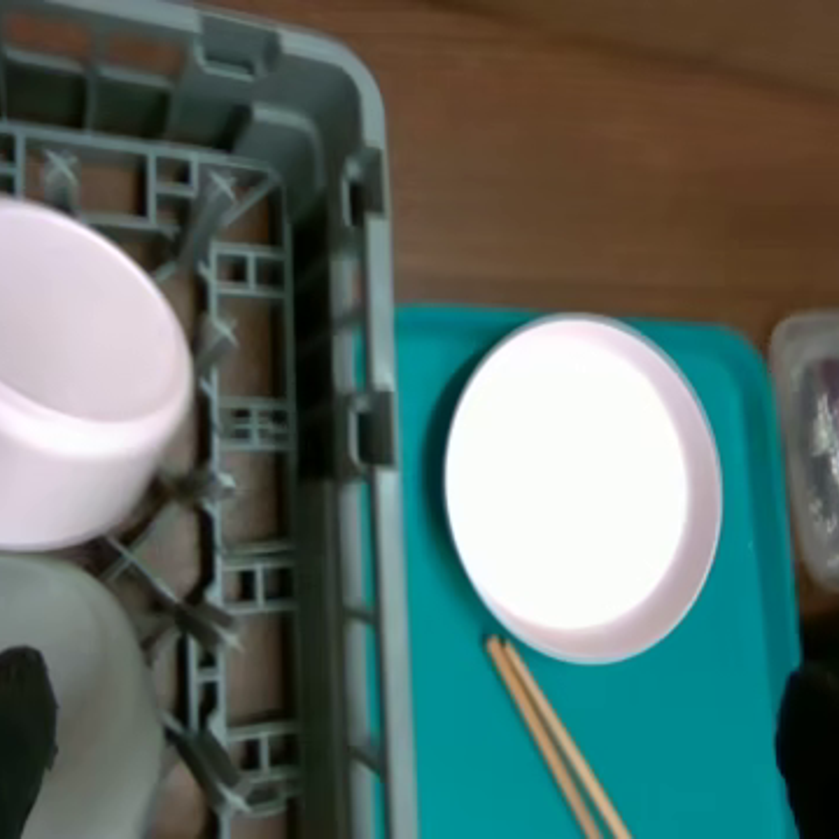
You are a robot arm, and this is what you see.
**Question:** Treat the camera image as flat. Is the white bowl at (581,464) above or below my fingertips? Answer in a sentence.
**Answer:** In the camera image, the white bowl at (581,464) is above the fingertips.

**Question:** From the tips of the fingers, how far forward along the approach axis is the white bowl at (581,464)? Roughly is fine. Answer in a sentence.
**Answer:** The gripper's remaining advance to be level with the white bowl at (581,464) is 30cm.

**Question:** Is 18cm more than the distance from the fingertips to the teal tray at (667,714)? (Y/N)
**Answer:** N

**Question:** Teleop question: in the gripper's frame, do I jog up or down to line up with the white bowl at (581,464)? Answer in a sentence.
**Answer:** For pointing at the white bowl at (581,464), the required vertical shift in the gripper's own frame is down.

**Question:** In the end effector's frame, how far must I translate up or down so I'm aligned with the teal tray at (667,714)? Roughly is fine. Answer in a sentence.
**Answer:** The TCP, moving up or down in the tool frame to center on the teal tray at (667,714), needs to go 27cm down.

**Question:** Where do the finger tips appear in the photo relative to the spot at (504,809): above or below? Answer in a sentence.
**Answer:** In the photo, the finger tips are above the spot at (504,809).

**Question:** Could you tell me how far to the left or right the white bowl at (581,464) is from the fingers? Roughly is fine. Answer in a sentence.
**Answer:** Seen from the wrist camera, the white bowl at (581,464) is offset from the fingertips by 9cm to the right.

